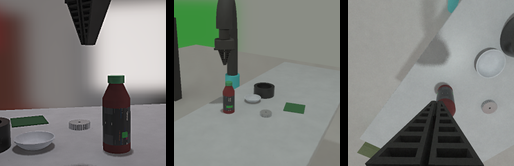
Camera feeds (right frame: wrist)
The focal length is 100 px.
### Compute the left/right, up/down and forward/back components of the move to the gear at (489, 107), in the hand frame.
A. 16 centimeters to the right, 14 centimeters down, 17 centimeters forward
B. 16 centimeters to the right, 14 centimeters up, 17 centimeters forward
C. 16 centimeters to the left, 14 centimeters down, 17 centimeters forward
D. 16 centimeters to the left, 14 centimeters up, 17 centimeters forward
A

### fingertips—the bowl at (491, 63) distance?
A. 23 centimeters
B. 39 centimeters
A

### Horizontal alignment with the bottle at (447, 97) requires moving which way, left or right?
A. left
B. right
B

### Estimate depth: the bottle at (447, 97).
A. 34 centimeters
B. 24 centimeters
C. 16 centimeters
B

